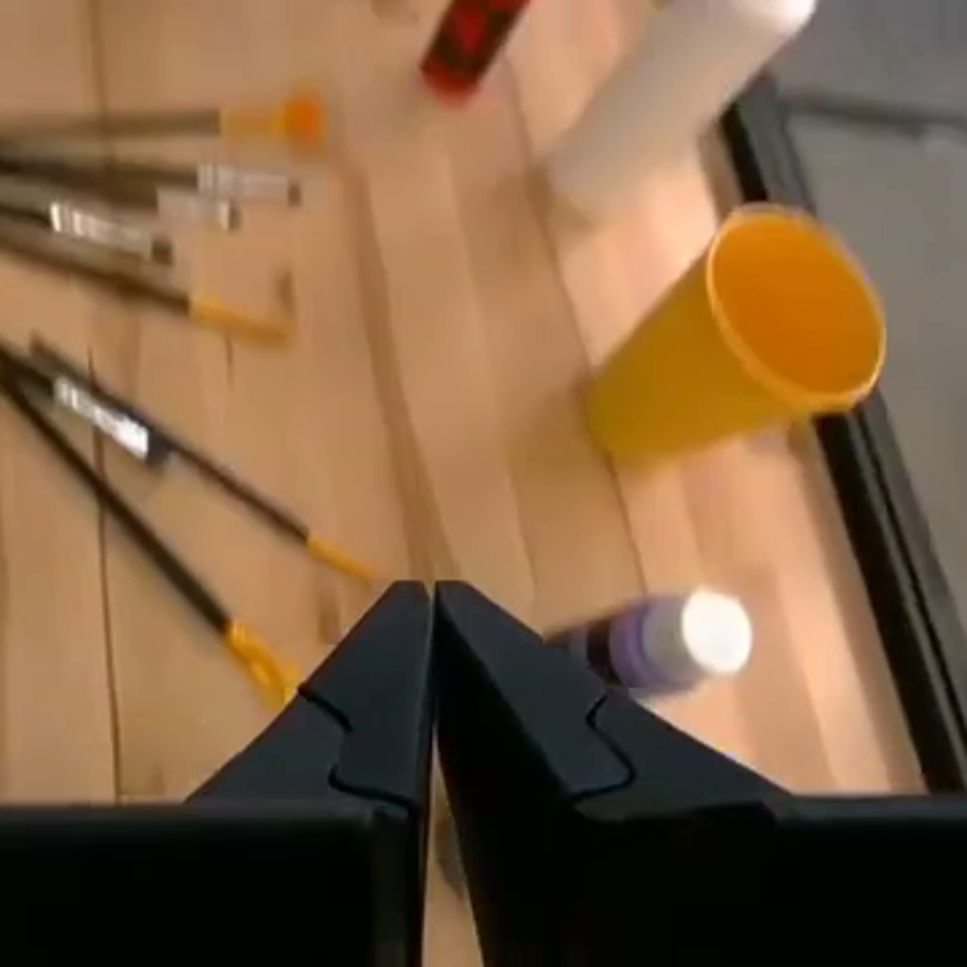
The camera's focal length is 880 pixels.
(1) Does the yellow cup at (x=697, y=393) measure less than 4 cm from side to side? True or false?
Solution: false
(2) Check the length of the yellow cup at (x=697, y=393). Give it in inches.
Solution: approx. 4.2 in
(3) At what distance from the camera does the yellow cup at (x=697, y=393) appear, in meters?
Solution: approx. 0.347 m
